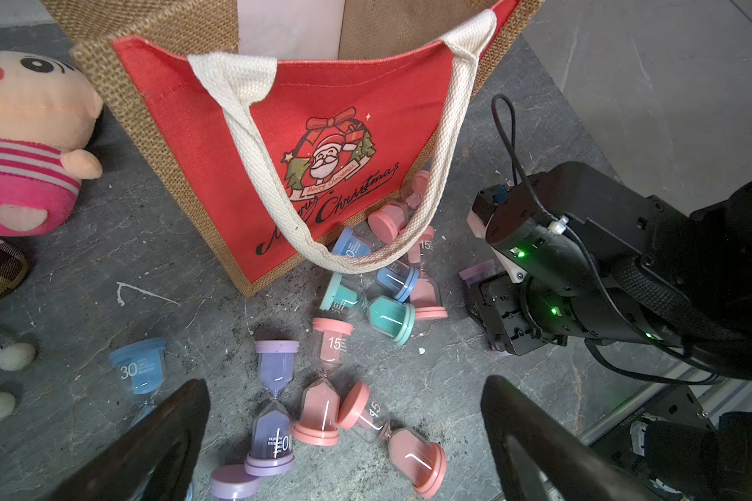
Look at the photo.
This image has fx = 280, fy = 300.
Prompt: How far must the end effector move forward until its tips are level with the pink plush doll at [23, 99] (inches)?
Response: 8.9 inches

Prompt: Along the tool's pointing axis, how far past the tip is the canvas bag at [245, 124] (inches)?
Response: 3.2 inches

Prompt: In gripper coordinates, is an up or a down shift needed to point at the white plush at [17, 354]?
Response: down

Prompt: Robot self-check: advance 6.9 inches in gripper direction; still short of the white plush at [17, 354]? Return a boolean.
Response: false

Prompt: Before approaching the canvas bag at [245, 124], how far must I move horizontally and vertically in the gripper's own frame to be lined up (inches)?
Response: 1.9 inches left, then 2.8 inches up

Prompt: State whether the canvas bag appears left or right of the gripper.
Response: left

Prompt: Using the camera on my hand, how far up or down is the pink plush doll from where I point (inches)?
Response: 3.0 inches up

